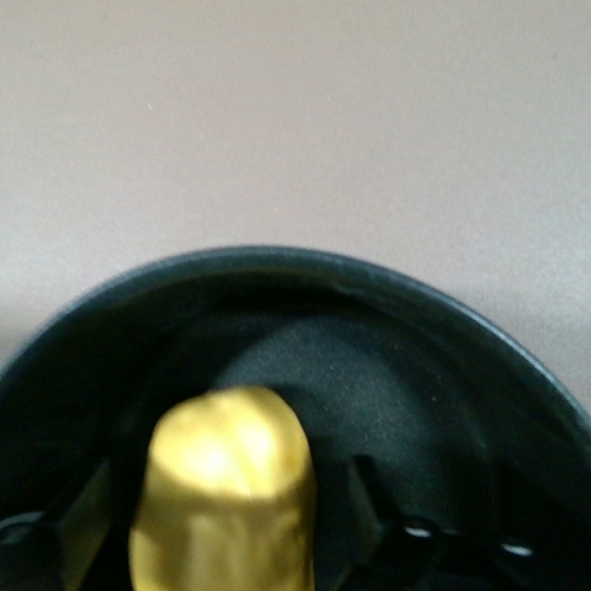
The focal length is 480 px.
- forward gap from fingertips along the gripper's axis to the pot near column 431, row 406 (millimeters): 13
- the pot above/below tool axis (wrist cam) (millimeters; positive means up): 18
- fingertip-to-yellow potato distance (millimeters): 17
- gripper lateral delta to the pot (millimeters; positive means right): 74
